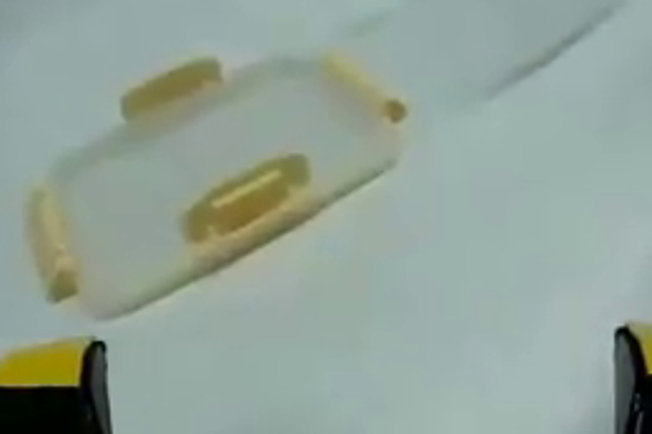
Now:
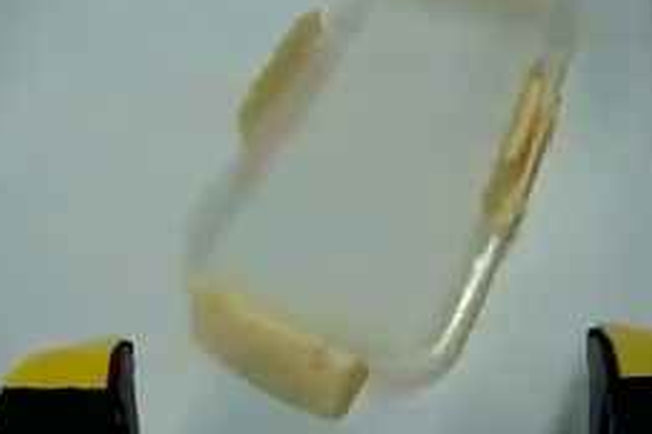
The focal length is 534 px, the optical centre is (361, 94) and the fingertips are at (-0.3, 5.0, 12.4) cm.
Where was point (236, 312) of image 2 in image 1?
[42, 209]
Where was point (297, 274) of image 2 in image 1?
[95, 214]
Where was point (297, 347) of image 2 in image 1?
[51, 245]
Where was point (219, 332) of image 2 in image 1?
[32, 216]
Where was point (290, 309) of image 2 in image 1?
[72, 231]
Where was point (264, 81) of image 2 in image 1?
[147, 89]
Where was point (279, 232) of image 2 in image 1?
[108, 185]
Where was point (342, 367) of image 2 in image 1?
[58, 267]
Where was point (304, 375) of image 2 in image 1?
[45, 262]
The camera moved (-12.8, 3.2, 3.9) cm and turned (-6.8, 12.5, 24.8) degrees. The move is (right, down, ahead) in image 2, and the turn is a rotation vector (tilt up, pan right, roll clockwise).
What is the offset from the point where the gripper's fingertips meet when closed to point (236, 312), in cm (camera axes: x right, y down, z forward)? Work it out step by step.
Same point in image 1: (42, 209)
Lens distortion: too large to triangulate
Estimated depth: about 16.0 cm
Right of the camera: about -4.1 cm
Down from the camera: about 7.1 cm
From the fingertips = (right, down, depth) - fingertips = (-4.1, 7.1, 16.0) - (-0.3, 5.0, 12.4) = (-3.8, 2.1, 3.6) cm
Between the fingers? no
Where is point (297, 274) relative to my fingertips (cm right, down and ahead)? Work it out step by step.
Same point in image 1: (95, 214)
Lens distortion: too large to triangulate
Estimated depth: about 18.0 cm
Right of the camera: about -2.3 cm
Down from the camera: about 6.4 cm
From the fingertips = (right, down, depth) - fingertips = (-2.3, 6.4, 18.0) - (-0.3, 5.0, 12.4) = (-2.0, 1.4, 5.6) cm
Between the fingers? no
